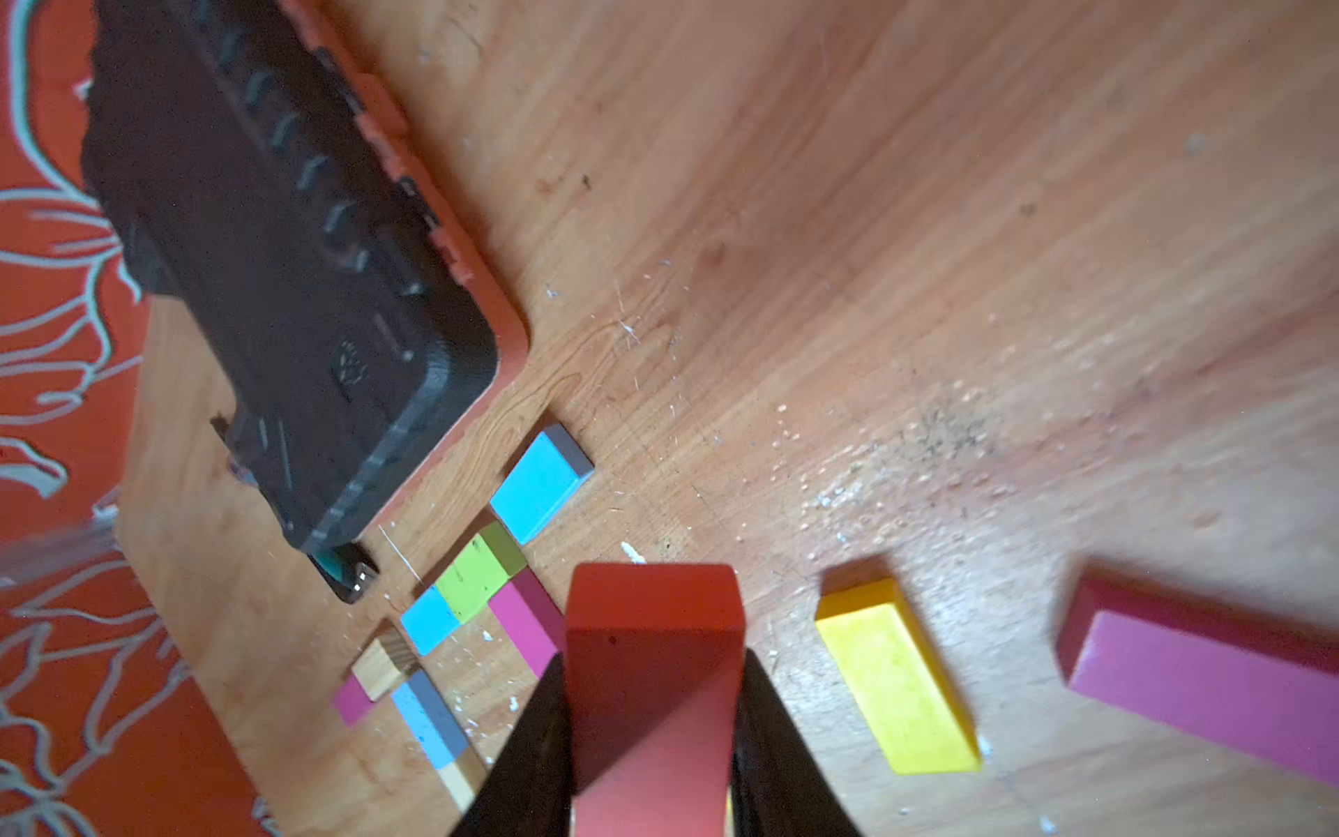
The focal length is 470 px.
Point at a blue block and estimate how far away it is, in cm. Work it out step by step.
Pixel: (551, 472)
Endpoints: (517, 464), (563, 504)
Span in pixels = sqrt((563 - 517)^2 + (504 - 464)^2) = 61 px
True span: about 3.0 cm
Distance from the camera = focal length * true span / span in pixels = 470 * 3.0 / 61 = 23.1 cm
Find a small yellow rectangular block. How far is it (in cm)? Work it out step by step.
Pixel: (918, 719)
Endpoints: (858, 706), (939, 662)
Span in pixels = sqrt((939 - 858)^2 + (706 - 662)^2) = 92 px
True span: about 3.3 cm
Distance from the camera = focal length * true span / span in pixels = 470 * 3.3 / 92 = 16.9 cm
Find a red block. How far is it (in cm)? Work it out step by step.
Pixel: (653, 658)
Endpoints: (569, 700), (736, 700)
Span in pixels = 736 - 569 = 167 px
True span: about 2.7 cm
Distance from the camera = focal length * true span / span in pixels = 470 * 2.7 / 167 = 7.6 cm
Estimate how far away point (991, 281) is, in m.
0.14
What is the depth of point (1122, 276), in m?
0.13
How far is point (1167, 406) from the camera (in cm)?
12.9
